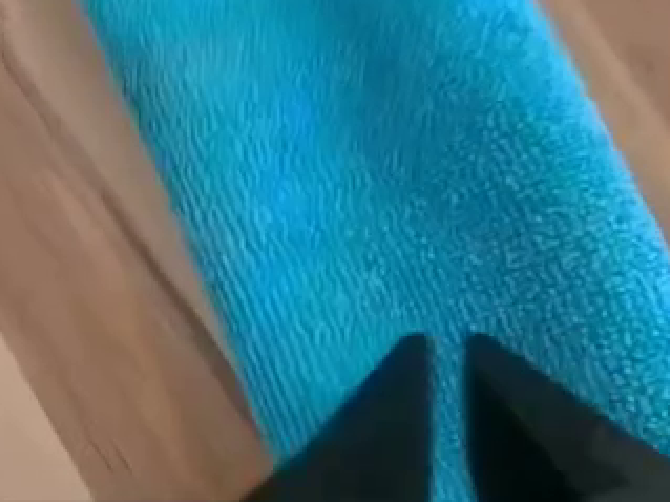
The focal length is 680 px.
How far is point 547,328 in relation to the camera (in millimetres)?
130

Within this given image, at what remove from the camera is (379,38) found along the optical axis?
146 millimetres

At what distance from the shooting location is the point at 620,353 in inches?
4.97

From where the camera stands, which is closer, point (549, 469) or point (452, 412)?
point (549, 469)

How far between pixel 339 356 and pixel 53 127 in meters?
0.089

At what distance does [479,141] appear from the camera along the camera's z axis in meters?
0.138

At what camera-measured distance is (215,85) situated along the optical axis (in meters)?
0.155

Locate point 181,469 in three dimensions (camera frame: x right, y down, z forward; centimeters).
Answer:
(-3.3, 4.8, 15.2)

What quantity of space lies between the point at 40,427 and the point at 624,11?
0.158m

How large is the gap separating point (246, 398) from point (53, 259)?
0.058 meters

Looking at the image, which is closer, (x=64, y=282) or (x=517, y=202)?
(x=517, y=202)

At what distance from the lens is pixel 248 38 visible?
0.154 meters

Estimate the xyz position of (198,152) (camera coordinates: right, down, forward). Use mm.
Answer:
(-30, -22, 155)

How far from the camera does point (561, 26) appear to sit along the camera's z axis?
139 mm

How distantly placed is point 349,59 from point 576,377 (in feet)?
0.266

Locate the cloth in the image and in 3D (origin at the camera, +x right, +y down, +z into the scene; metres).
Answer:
[395, 116], at (0.013, -0.028, 0.144)

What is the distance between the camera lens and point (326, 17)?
0.150 meters
